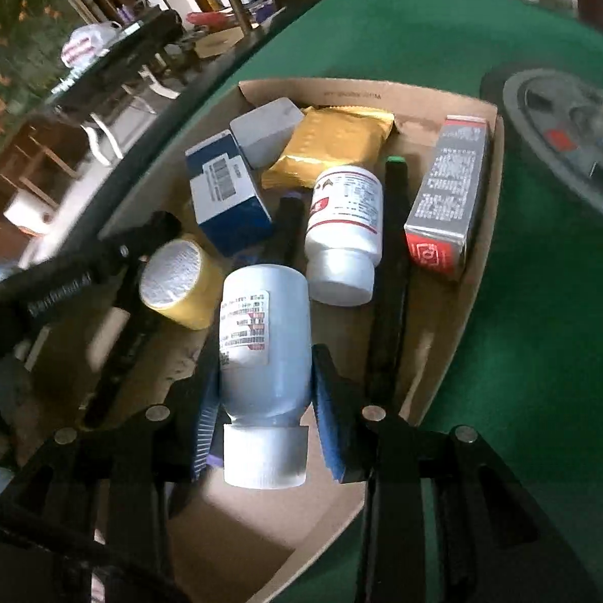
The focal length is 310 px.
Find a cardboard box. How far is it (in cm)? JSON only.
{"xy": [241, 544], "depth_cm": 10.3}
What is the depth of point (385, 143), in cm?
17.0
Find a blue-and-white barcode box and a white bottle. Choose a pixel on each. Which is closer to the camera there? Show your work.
Blue-and-white barcode box: pixel (232, 216), depth ≈ 15.6 cm
White bottle: pixel (266, 363), depth ≈ 10.0 cm
Compare the depths: 10.0 < 15.6
Answer: white bottle
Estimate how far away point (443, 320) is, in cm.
11.9
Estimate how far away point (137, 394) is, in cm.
16.3
